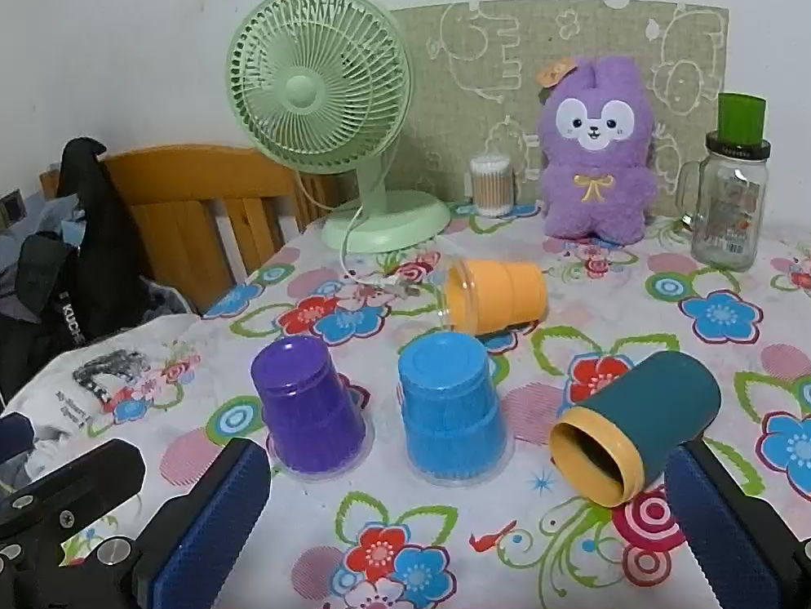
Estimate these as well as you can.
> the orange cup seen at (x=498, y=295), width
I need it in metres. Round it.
Close to 0.06 metres.
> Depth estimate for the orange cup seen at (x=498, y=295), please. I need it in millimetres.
That's 406 millimetres.
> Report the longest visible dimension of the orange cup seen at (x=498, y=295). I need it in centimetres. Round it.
I'd guess 9 centimetres.
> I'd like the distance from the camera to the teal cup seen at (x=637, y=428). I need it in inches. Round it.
Roughly 10 inches.
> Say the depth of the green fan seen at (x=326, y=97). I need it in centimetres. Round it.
I'd estimate 47 centimetres.
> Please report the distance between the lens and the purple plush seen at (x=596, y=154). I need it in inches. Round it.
Its depth is about 21 inches.
